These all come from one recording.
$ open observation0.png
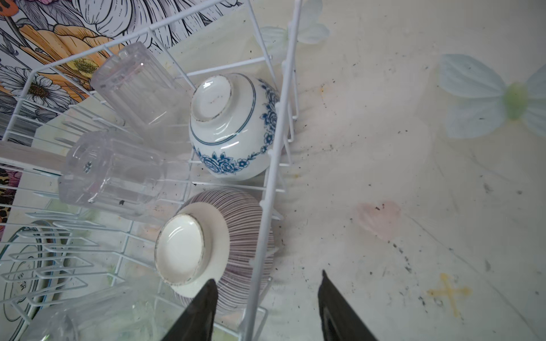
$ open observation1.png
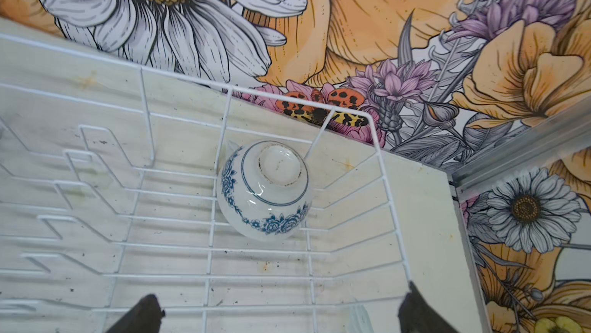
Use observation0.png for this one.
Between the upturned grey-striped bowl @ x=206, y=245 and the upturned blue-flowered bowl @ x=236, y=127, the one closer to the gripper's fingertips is the upturned grey-striped bowl.
